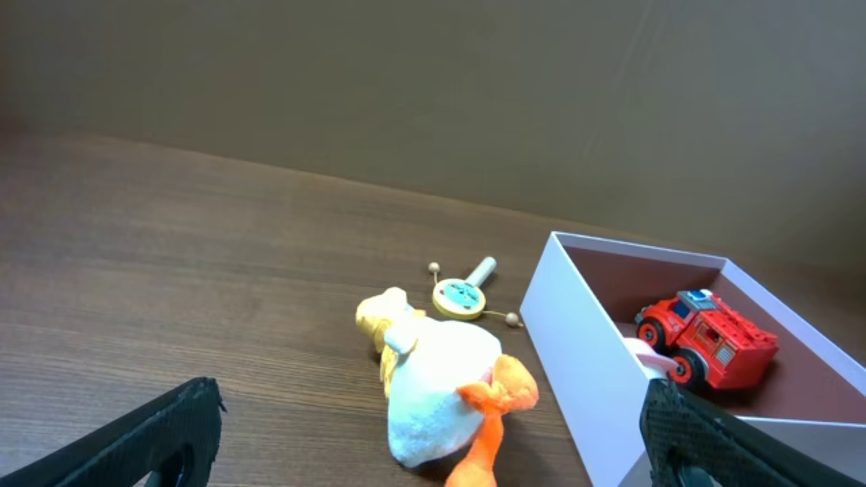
From the camera's spot, on which side of the plush duck should I tell someone to look for the red toy vehicle, left or right? right
If the camera were rotated 180 degrees about its viewing axis, would the red toy vehicle appear to the left of the gripper? yes
With view-space z negative in front of the camera, would the red toy vehicle or the plush duck have a z of smaller magnitude? Answer the red toy vehicle or the plush duck. the plush duck
If this scene were split into depth-ordered layers for compositing, would the layer for the red toy vehicle sit above the layer for the plush duck? no
